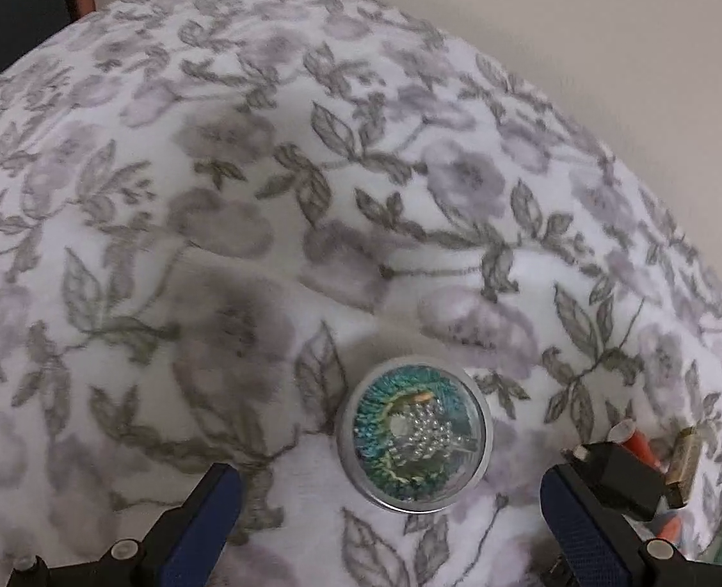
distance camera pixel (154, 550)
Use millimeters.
63 millimeters

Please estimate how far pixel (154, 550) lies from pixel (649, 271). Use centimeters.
36.9 centimeters

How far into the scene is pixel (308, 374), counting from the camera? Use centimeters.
18.9 centimeters

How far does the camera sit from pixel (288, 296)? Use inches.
7.9 inches

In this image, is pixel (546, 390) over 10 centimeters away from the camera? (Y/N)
Y

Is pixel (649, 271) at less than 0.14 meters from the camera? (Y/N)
N

